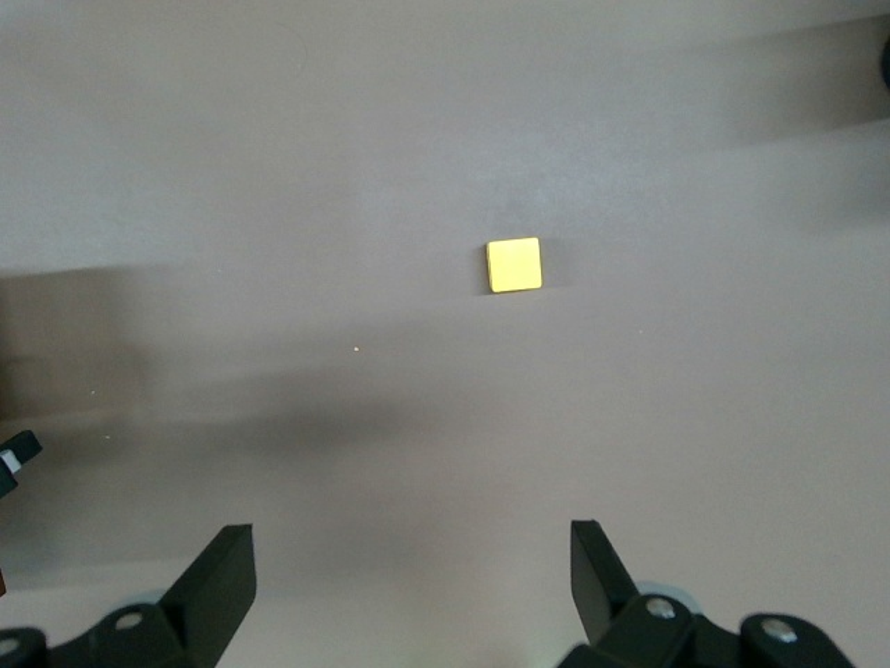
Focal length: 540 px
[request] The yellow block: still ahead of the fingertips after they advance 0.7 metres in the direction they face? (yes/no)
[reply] No.
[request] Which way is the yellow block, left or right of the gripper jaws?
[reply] Right.
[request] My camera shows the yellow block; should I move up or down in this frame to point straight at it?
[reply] Up.
